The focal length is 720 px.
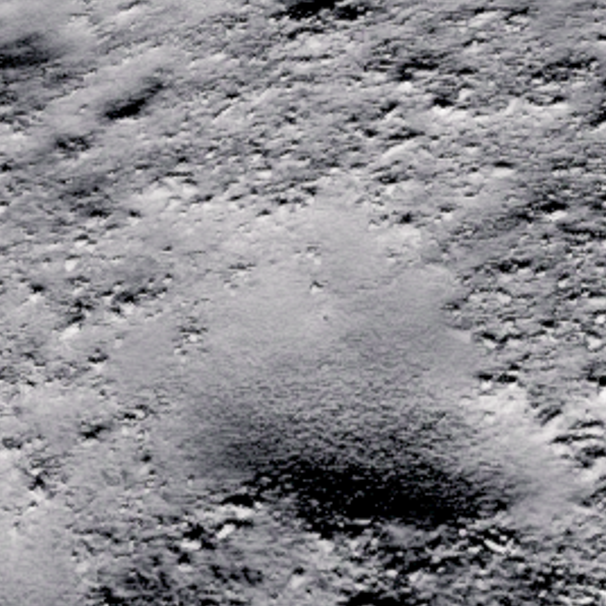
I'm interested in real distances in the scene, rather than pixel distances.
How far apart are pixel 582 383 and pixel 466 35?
217cm

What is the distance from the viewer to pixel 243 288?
3.29 meters

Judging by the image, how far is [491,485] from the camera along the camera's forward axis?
2425 mm

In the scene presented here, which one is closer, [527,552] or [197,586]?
[527,552]

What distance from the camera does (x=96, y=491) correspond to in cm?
292

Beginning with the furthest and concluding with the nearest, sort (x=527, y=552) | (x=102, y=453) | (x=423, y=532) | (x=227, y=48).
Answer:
(x=227, y=48)
(x=102, y=453)
(x=423, y=532)
(x=527, y=552)

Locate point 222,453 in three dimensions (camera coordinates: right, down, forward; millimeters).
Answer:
(-302, 579, 2848)

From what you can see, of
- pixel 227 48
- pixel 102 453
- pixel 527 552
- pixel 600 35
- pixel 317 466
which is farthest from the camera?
pixel 227 48

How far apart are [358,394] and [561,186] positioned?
4.16 feet

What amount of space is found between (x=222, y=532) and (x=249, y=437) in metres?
0.37

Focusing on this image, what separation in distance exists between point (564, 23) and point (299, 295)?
6.62 ft

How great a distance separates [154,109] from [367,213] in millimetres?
1655

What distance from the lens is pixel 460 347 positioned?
2.74 m

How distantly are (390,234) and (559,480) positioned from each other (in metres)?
1.31

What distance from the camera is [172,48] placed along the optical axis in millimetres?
4557

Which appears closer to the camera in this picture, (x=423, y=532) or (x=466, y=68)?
(x=423, y=532)

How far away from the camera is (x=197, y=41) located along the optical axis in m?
4.52

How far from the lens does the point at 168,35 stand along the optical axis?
4.66 metres

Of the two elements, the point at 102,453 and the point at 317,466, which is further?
the point at 102,453

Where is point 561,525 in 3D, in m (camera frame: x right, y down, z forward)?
(0.83, 0.70, 2.28)

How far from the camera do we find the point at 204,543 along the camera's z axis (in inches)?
105

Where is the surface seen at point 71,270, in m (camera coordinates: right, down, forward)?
(-1.14, -0.17, 3.68)

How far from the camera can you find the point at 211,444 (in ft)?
9.47
